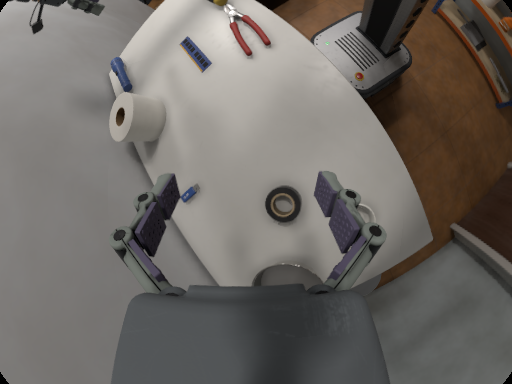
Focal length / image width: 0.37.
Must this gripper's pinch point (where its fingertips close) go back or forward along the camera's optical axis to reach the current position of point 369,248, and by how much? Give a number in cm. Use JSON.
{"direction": "back", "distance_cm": 5.8}

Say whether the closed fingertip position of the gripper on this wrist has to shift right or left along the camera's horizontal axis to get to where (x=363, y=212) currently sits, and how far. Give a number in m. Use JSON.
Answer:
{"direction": "right", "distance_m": 0.188}

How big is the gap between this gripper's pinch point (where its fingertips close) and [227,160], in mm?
226

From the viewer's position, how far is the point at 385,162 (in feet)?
0.856

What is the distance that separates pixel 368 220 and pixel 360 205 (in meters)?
0.039

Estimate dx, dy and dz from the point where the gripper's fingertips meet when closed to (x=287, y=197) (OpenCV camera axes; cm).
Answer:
(6.2, 1.6, 19.0)

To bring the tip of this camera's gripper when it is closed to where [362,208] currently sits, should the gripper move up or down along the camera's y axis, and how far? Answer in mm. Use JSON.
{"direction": "down", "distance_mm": 34}

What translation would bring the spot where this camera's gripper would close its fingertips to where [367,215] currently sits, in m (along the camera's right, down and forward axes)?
(0.195, 0.046, 0.138)

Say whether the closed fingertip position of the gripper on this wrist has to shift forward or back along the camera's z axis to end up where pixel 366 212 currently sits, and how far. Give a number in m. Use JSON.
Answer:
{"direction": "forward", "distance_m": 0.138}

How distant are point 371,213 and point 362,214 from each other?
0.022 meters

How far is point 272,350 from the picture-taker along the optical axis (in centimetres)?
3.4

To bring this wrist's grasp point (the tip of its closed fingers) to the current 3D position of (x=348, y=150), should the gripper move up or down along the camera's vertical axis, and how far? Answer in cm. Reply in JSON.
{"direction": "up", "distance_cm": 6.2}

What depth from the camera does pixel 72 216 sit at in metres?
0.222

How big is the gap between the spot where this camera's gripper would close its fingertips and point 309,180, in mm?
198

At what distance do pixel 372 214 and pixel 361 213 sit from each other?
0.024 m

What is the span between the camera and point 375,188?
0.275 metres

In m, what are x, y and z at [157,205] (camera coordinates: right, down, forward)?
(-0.060, 0.008, 0.104)

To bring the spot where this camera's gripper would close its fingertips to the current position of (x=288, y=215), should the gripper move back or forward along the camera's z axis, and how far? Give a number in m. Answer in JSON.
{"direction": "forward", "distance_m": 0.175}

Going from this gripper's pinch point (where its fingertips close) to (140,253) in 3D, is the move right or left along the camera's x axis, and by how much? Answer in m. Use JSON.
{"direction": "left", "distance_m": 0.046}

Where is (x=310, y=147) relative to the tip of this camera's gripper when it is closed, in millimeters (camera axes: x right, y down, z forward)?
(98, -68, 160)
